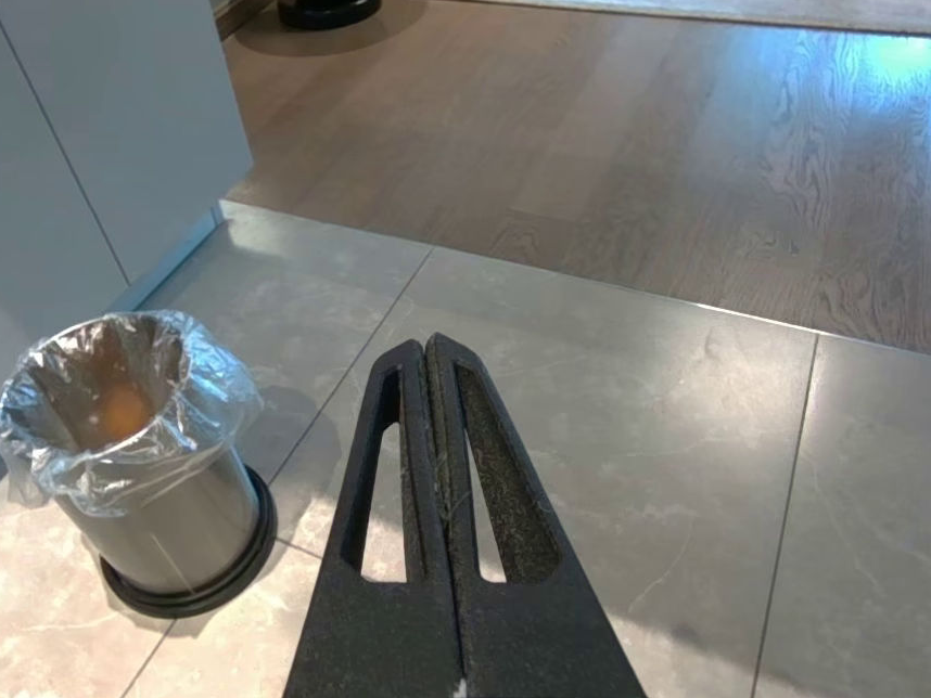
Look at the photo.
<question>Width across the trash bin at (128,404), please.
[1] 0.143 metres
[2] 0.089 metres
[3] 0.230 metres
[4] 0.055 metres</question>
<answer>[3] 0.230 metres</answer>
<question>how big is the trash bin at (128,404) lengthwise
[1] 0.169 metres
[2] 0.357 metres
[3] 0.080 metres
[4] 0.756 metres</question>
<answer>[2] 0.357 metres</answer>
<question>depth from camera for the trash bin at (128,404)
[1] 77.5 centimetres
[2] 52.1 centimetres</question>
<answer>[1] 77.5 centimetres</answer>
